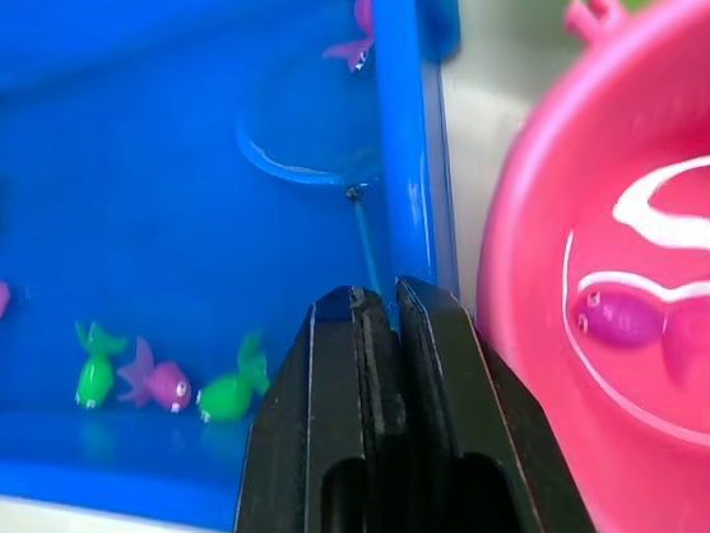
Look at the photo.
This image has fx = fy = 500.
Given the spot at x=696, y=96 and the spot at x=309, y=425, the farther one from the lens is the spot at x=696, y=96.
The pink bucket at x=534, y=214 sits nine centimetres from the camera.
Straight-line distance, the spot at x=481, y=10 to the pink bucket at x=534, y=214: twelve centimetres.
